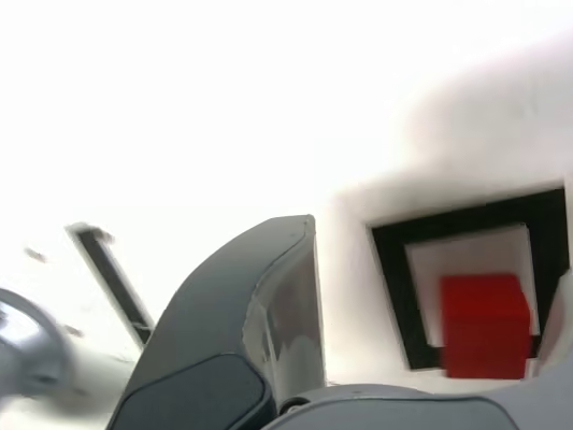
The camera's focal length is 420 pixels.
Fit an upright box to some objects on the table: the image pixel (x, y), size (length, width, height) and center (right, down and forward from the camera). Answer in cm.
red cube: [486, 329], [4.1, 4.1, 3.8], [10.4, 5.7, 21.5] cm

